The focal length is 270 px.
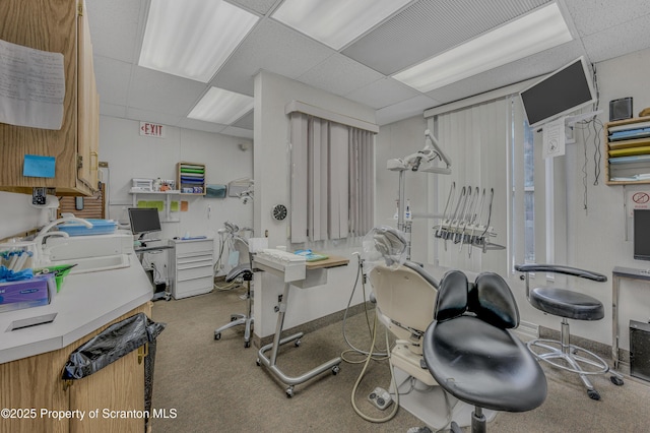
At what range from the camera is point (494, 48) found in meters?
2.40

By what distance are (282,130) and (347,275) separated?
1906 millimetres

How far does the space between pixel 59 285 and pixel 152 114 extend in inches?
132

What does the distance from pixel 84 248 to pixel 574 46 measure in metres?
4.34

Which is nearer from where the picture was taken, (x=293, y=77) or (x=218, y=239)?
(x=293, y=77)

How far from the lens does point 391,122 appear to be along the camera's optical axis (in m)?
4.27

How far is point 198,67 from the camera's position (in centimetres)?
270

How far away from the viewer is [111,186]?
158 inches

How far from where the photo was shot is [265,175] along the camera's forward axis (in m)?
2.62

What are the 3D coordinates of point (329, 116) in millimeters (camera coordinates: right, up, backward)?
(51, 1107, -2951)

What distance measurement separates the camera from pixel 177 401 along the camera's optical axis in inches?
73.2

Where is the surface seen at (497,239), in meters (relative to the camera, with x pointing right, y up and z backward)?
(1.97, -0.26, -3.06)

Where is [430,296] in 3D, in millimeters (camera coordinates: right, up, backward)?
(593, -450, -1504)

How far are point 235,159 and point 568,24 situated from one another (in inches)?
187

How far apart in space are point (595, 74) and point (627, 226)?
4.70 ft

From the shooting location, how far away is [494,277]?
131cm

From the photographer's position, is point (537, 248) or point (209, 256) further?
point (209, 256)

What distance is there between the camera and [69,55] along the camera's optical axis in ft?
3.91

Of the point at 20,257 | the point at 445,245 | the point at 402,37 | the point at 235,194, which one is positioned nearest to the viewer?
the point at 20,257

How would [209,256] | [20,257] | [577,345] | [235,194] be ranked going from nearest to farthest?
[20,257]
[577,345]
[209,256]
[235,194]

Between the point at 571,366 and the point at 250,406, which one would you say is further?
the point at 571,366

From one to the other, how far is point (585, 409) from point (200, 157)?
5.50 metres

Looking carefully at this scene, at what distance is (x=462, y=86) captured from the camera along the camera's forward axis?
9.99 ft
